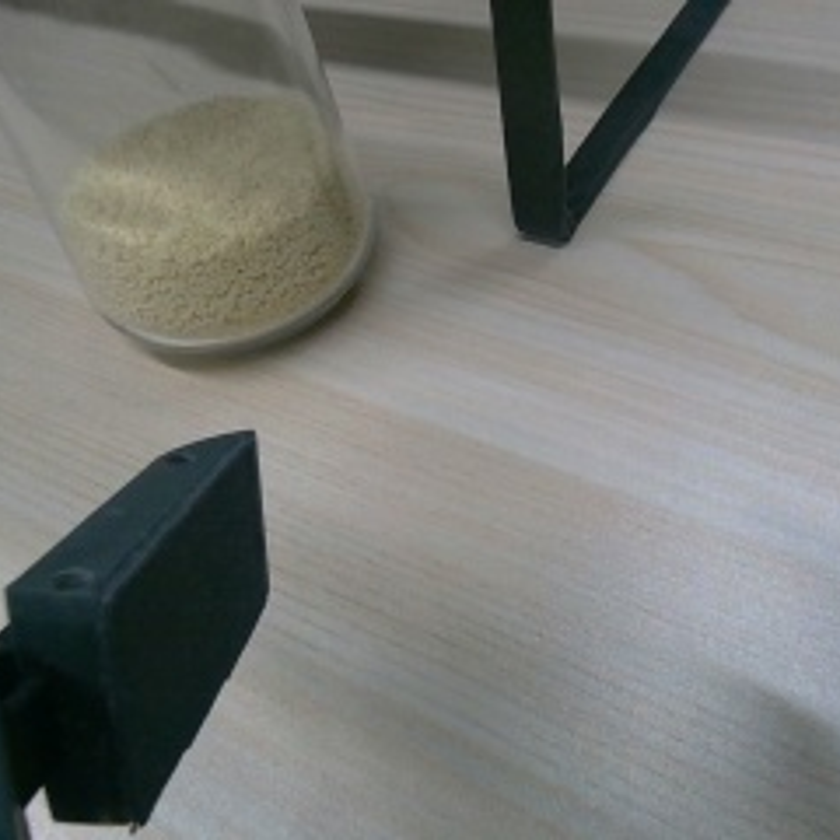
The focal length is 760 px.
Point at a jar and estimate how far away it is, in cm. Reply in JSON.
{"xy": [162, 99], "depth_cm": 9.7}
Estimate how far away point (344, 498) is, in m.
0.107
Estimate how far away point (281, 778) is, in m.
0.083
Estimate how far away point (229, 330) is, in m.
0.118
